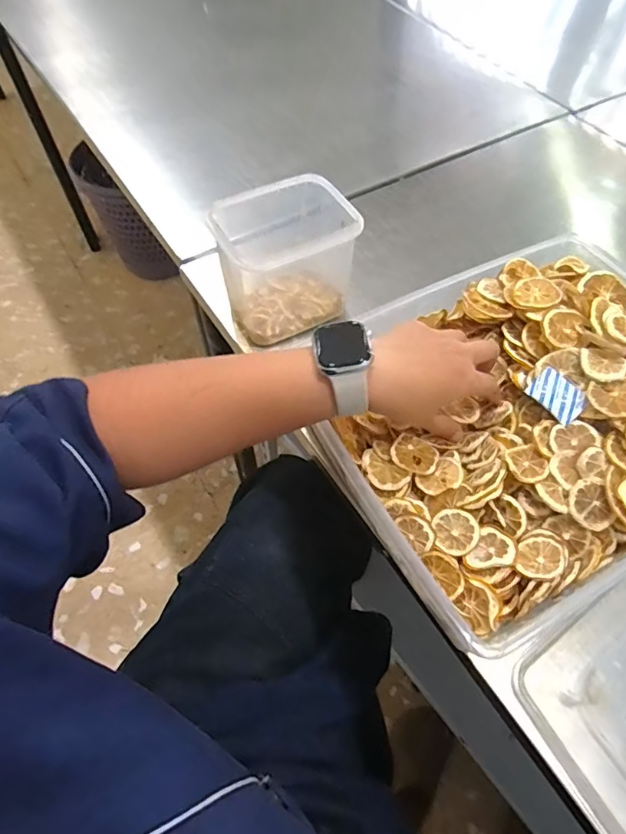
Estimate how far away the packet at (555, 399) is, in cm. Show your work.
Edges: (536, 375), (580, 415)
Physical size ≈ 5.0 cm
Size in the image = √((580 - 536)² + (415 - 375)²) = 59 px
Focal length ≈ 490 px
Distance = focal length · physical size / size in the image = 490 · 5.0 / 59 = 41.5 cm
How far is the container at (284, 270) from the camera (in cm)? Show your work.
Edges: (267, 184), (310, 331)
Physical size ≈ 15.0 cm
Size in the image = √((310 - 267)² + (331 - 184)²) = 153 px
Distance = focal length · physical size / size in the image = 490 · 15.0 / 153 = 48.0 cm
